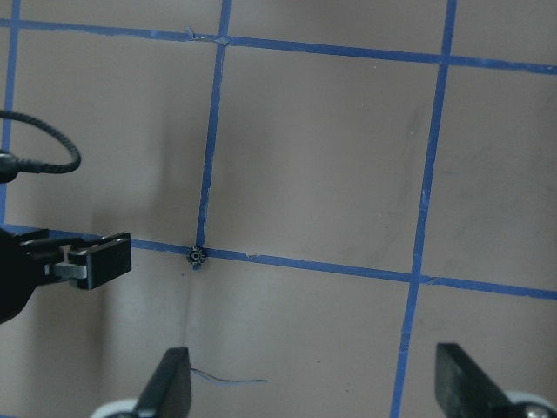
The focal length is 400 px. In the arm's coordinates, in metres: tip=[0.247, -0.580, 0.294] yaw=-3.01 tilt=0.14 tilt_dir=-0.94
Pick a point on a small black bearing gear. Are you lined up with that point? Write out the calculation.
Small black bearing gear: pixel (196, 257)
Where the gripper would land: (309, 262)
Offset right in the image ≈ -0.129 m
Offset up in the image ≈ 0.008 m
Image right, in the arm's axes = (cos(yaw), sin(yaw)) = (cos(-3.01), sin(-3.01)) = (-0.991, -0.131)
Image up, in the arm's axes = (-sin(yaw), cos(yaw)) = (0.131, -0.991)
Move = offset right × image right + offset up × image up = -0.129 × (-0.991, -0.131) + 0.008 × (0.131, -0.991) = (0.129, 0.009) m
Goal = tip + move = (0.247, -0.580) + (0.129, 0.009) = (0.376, -0.571) m
Length of the move = √(0.129² + 0.009²) = 0.129 m
Lined up (within 0.02 m)? 0.129 ≥ 0.02, so no
